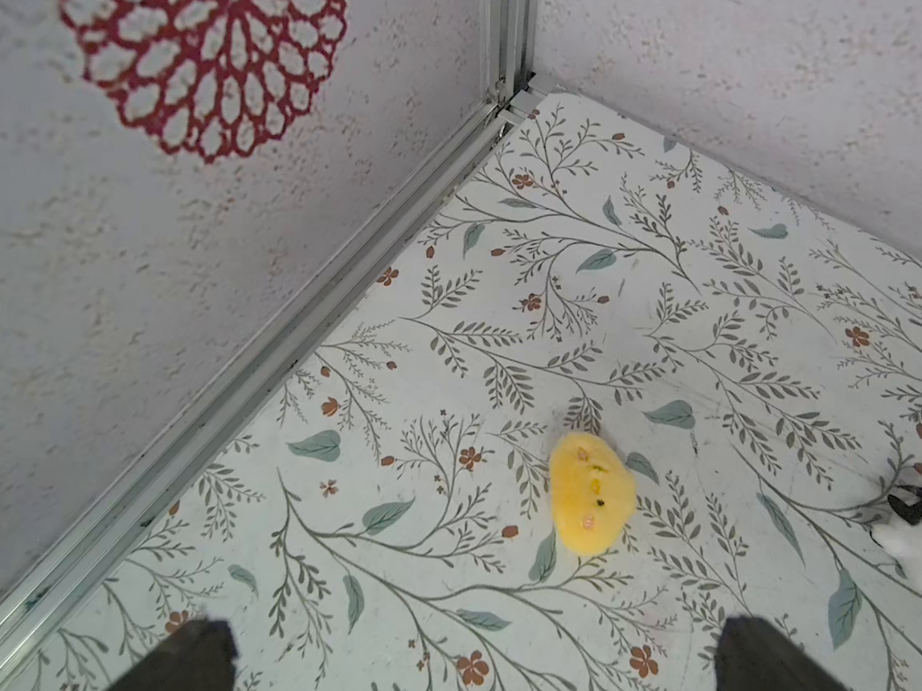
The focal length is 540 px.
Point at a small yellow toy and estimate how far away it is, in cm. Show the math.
Pixel: (592, 484)
Edges: (551, 494), (635, 494)
Size in pixels = 635 - 551 = 84 px
Actual size ≈ 4.7 cm
Depth = focal length * actual size / size in pixels = 540 * 4.7 / 84 = 30.2 cm
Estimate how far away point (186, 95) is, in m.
0.291
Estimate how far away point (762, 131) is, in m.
0.438
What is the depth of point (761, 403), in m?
0.345
